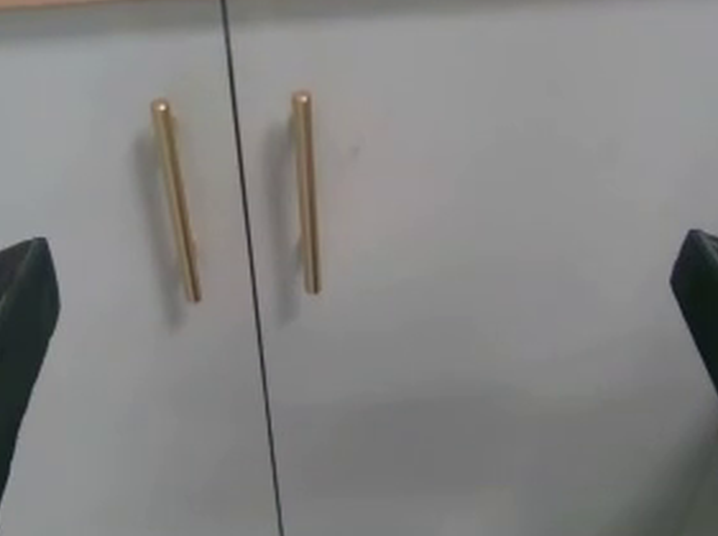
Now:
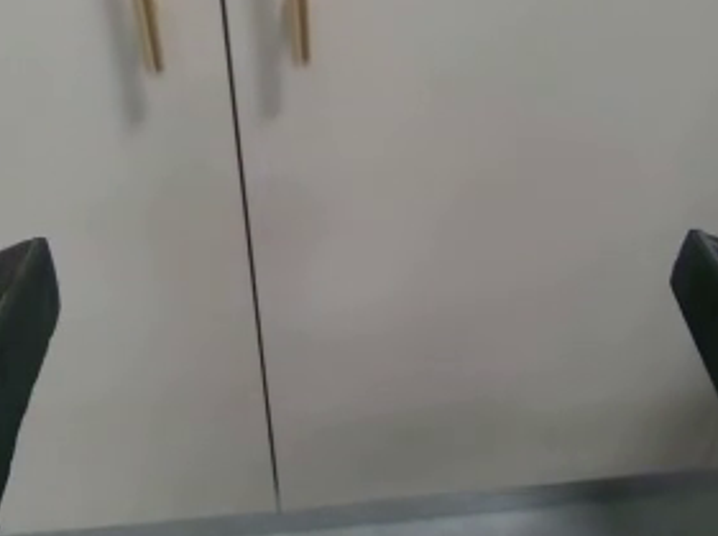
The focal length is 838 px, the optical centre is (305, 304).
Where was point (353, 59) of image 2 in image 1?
[356, 278]
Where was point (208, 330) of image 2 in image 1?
[230, 470]
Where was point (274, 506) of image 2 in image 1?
out of view
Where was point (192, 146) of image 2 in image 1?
[221, 341]
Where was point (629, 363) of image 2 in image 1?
[595, 486]
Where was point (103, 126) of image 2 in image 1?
[147, 329]
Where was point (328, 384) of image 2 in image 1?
[333, 507]
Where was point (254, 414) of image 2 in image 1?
[268, 531]
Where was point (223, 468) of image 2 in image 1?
out of view
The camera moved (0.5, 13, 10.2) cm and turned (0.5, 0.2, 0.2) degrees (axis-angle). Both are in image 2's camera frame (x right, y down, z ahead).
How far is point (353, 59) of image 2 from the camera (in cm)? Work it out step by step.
Same point in image 1: (356, 278)
Lens distortion: small
Without the rotation = (356, 278) rotated by (-0.5, -0.2, -0.2) degrees = (353, 285)
Shift in y = 285 - 59 = 226 px
Pixels from centre = 285 - 304 = -19 px
Depth = (focal length * move down - pixels from centre * move ahead) / shift = (838 * 13 - (-19) * 10.2) / 226 = (10894 - (-193.8)) / 226 = 11087.8 / 226 = 49.1 cm
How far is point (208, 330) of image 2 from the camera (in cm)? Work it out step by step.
Same point in image 1: (230, 470)
Lens distortion: small
Without the rotation = (230, 470) rotated by (-0.5, -0.2, -0.2) degrees = (228, 478)
Shift in y = 478 - 330 = 148 px
Pixels from centre = 478 - 304 = 174 px
Depth = (focal length * move down - pixels from centre * move ahead) / shift = (838 * 13 - 174 * 10.2) / 148 = (10894 - 1774.8) / 148 = 9119.2 / 148 = 61.6 cm
